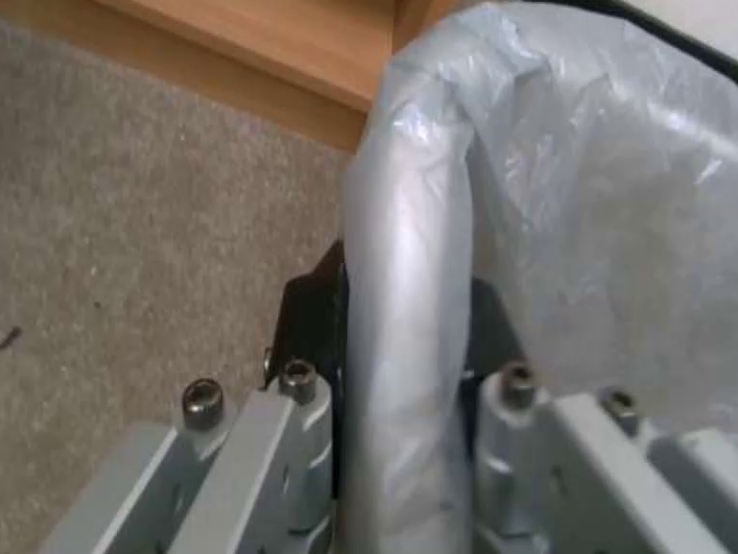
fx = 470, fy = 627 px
3D dist the point at x=154, y=374 to the point at x=290, y=250	0.129 meters.
the point at x=25, y=61 camera depth	0.355 meters.
farthest of the point at x=154, y=374 and the point at x=290, y=250	The point at x=290, y=250.
sensor-to-point at x=252, y=371 distance	0.342 meters.
viewer distance to the point at x=65, y=75	0.363 meters.
range to the point at x=249, y=320	0.353 meters.
camera-to-point at x=136, y=339 distance	0.317 meters.
